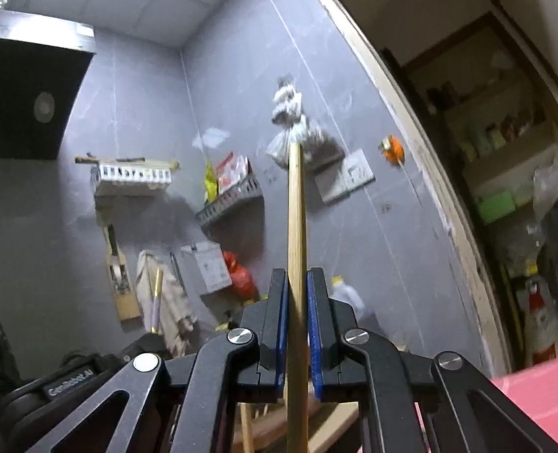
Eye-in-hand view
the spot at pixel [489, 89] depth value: 148.8 cm
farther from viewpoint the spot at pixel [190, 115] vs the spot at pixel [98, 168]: the spot at pixel [190, 115]
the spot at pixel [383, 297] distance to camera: 78.3 cm
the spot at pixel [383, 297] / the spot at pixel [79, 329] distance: 83.6 cm
